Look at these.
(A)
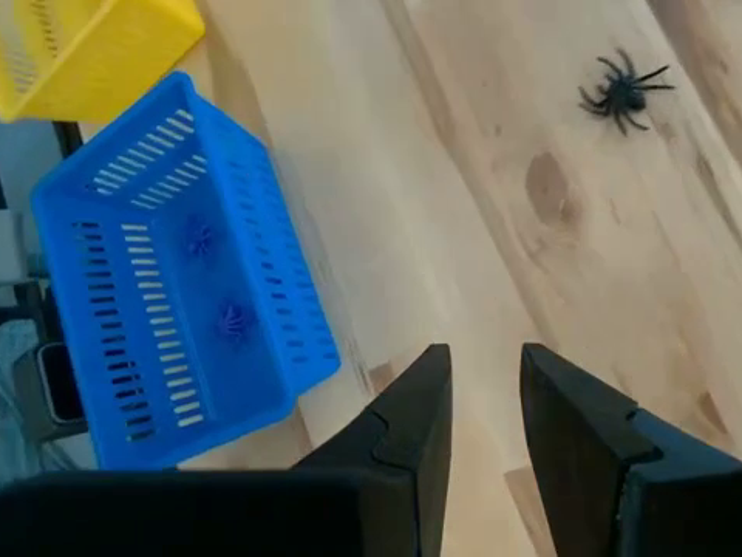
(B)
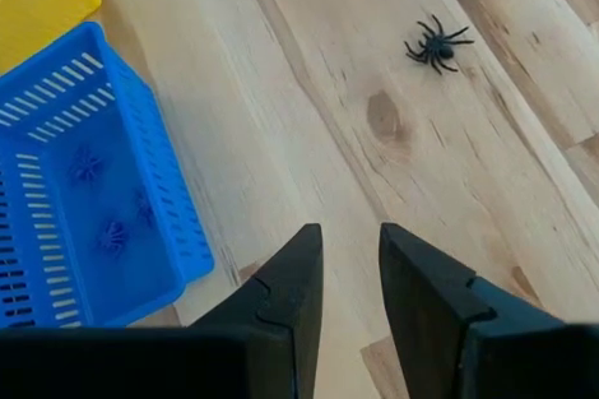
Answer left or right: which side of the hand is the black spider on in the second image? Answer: Right.
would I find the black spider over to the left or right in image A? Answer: Right.
